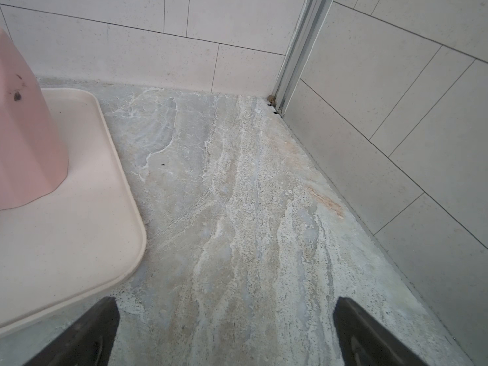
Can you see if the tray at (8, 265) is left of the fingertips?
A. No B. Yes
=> B
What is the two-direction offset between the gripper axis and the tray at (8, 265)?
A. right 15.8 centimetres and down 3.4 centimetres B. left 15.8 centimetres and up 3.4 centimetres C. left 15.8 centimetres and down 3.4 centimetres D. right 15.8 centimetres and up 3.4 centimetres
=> C
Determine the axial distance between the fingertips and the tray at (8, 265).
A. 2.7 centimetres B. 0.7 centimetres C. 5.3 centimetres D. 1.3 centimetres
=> C
